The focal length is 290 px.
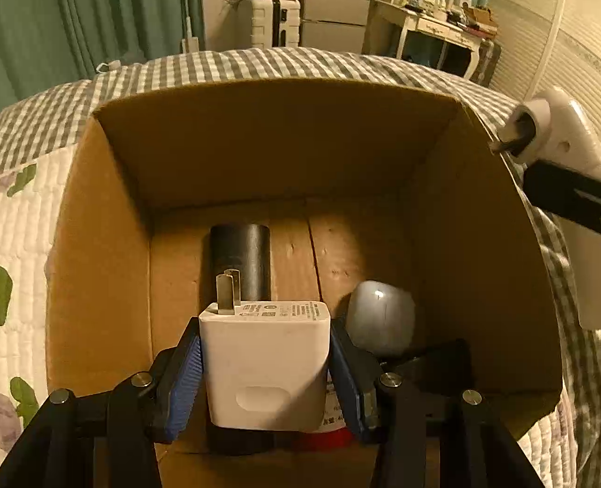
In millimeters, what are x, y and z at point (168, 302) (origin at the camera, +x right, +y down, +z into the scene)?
(-87, 39, 175)

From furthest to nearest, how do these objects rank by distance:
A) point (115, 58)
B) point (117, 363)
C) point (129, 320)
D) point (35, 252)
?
point (115, 58), point (35, 252), point (129, 320), point (117, 363)

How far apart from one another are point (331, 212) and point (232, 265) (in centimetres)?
9.0

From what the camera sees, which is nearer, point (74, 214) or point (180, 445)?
point (74, 214)

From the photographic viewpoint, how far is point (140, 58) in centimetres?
139.3

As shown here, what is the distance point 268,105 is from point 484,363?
201mm

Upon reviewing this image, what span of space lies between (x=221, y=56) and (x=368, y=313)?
1.195 ft

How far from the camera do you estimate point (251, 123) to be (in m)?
0.143

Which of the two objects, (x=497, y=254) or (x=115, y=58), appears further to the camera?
(x=115, y=58)

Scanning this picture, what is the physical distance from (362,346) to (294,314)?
8.5 cm

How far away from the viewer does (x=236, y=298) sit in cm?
11.1

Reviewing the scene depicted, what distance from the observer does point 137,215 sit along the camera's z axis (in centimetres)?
16.3

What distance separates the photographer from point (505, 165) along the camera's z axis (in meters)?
0.130

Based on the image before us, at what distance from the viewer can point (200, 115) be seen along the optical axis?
12.8 centimetres

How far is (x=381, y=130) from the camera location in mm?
167

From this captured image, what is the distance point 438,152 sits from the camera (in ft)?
0.602

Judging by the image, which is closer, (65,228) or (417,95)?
(65,228)

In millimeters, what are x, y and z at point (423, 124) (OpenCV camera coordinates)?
(83, -78, 166)

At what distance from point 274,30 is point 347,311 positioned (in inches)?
62.44

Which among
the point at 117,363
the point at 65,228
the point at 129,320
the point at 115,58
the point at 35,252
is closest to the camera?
the point at 65,228

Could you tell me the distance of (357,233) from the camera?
0.220 meters

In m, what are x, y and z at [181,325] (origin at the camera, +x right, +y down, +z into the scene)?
(-0.077, 0.053, 0.170)

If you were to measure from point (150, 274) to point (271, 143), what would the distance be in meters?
0.120
